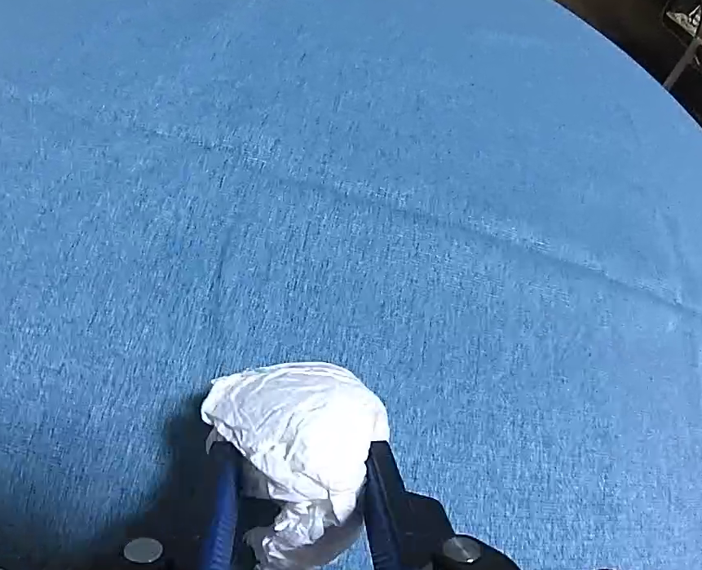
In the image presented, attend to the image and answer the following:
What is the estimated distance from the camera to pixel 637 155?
12.28 inches

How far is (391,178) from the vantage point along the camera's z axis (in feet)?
0.710

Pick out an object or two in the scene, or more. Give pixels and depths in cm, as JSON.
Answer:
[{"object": "crumpled white paper wad", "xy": [300, 430], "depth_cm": 10.2}, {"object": "blue cloth-covered counter", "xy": [295, 137], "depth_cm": 21.4}]

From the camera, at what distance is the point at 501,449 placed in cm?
16.3

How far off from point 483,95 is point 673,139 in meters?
0.223

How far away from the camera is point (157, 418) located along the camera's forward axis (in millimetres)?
137

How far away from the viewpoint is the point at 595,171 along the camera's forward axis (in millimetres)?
276

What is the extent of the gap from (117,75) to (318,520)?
21.8 cm

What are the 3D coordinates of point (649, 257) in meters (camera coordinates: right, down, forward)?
(0.172, -0.019, 0.251)

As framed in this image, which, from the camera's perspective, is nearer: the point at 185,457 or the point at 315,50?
the point at 185,457

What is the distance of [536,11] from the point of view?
0.412 metres

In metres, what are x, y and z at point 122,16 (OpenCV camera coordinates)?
(-0.126, -0.160, 0.240)

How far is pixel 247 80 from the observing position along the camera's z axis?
22.9 cm

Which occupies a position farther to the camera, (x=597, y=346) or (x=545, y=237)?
(x=545, y=237)

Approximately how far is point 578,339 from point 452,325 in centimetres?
6.3

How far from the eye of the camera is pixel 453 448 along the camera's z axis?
159mm

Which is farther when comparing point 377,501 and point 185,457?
point 185,457

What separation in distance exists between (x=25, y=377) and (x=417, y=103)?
0.731ft
